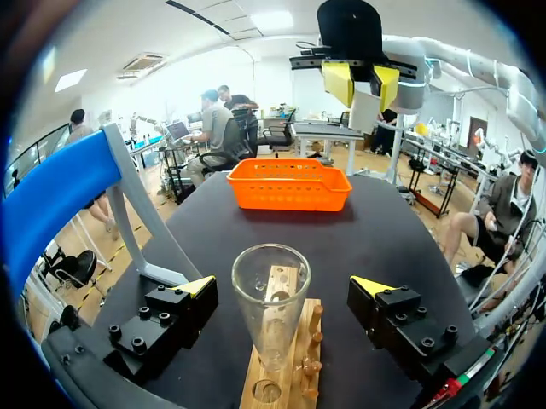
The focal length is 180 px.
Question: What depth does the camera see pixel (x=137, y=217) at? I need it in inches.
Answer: 70.1 inches

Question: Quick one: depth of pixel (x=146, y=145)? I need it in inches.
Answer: 89.2 inches

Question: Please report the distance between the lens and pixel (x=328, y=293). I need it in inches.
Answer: 10.1 inches

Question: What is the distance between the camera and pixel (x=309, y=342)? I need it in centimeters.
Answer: 17.8 centimeters

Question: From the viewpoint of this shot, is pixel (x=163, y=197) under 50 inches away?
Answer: No

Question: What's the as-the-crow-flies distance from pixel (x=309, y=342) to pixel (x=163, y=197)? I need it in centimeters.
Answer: 269.3 centimeters

